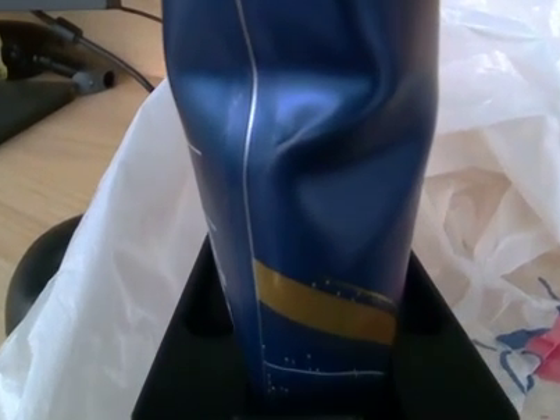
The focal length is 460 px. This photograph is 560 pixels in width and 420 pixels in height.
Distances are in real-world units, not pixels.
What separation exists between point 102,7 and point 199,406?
29.6cm

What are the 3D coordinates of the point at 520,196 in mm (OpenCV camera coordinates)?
(103, -5, 202)

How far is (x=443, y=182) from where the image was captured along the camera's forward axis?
219mm

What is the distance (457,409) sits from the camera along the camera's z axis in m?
0.067

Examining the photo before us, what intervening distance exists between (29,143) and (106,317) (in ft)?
1.044

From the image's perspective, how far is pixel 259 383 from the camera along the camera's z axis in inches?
2.67

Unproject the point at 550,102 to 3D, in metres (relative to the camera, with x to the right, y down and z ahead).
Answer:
(0.099, -0.040, 0.173)

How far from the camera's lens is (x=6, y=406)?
96 mm

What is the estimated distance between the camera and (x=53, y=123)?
0.403 meters

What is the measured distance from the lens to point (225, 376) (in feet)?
0.237

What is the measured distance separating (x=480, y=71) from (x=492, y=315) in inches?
3.89

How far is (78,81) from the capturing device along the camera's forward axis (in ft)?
1.470

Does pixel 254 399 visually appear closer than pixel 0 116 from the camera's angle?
Yes

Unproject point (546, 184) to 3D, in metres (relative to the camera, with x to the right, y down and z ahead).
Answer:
(0.105, -0.010, 0.186)

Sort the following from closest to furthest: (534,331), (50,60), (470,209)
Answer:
(534,331)
(470,209)
(50,60)

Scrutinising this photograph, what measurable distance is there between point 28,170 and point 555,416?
34.9 centimetres

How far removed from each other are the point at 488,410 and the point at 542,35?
5.92 inches

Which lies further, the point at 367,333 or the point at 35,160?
the point at 35,160

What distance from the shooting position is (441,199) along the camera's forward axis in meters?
0.223

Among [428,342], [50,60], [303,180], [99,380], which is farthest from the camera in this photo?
[50,60]

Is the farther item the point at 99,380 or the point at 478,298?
the point at 478,298

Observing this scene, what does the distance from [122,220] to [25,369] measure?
43mm

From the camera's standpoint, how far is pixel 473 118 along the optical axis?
187 millimetres
